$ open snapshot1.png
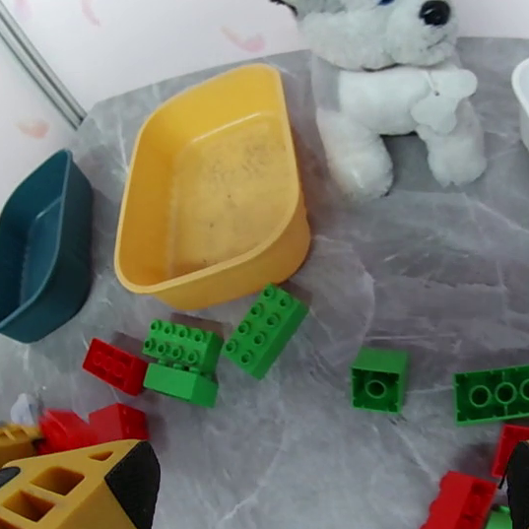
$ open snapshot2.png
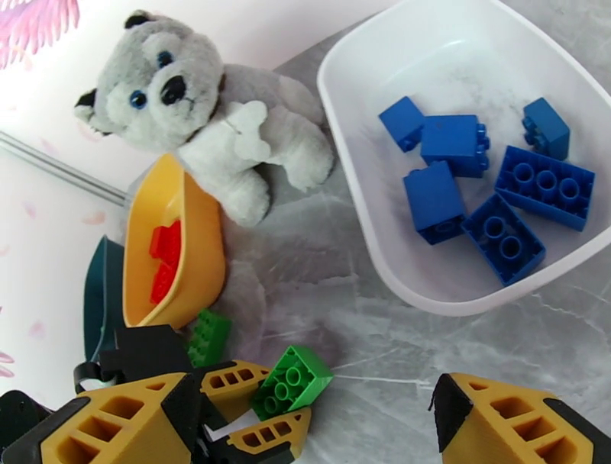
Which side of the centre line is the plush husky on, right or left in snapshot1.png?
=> right
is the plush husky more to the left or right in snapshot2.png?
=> left
